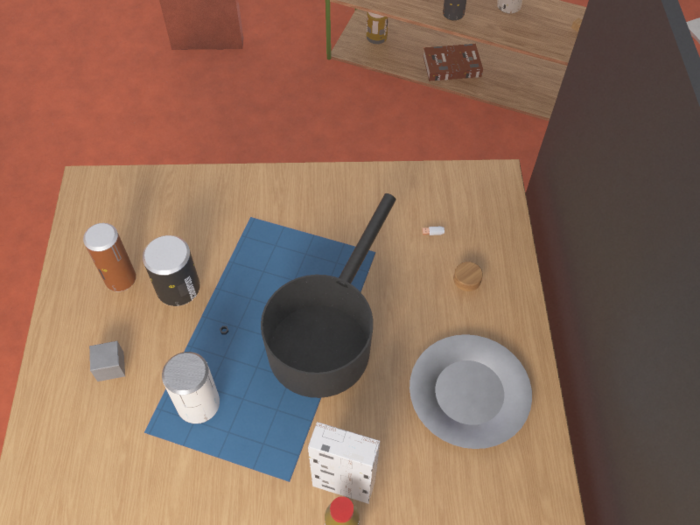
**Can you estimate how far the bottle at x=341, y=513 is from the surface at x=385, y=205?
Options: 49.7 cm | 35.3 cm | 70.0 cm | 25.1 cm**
49.7 cm

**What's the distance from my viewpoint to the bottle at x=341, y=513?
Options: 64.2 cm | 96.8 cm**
96.8 cm

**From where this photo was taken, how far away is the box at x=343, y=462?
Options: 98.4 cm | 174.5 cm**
98.4 cm

